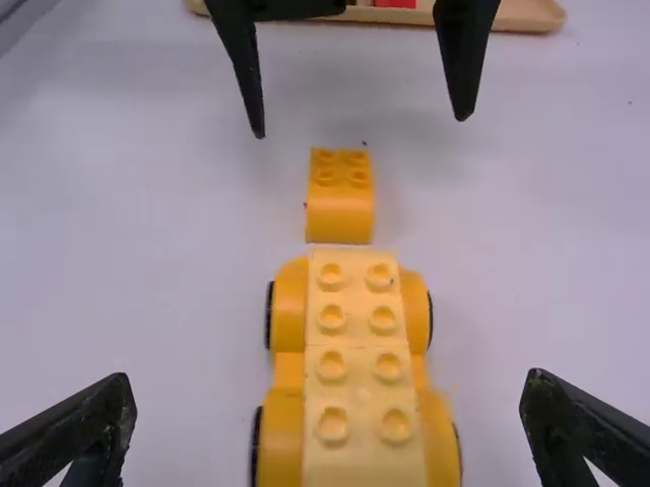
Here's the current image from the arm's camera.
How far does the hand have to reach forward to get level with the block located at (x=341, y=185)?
Roughly 11.4cm
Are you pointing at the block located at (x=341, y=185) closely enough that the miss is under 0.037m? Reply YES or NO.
YES
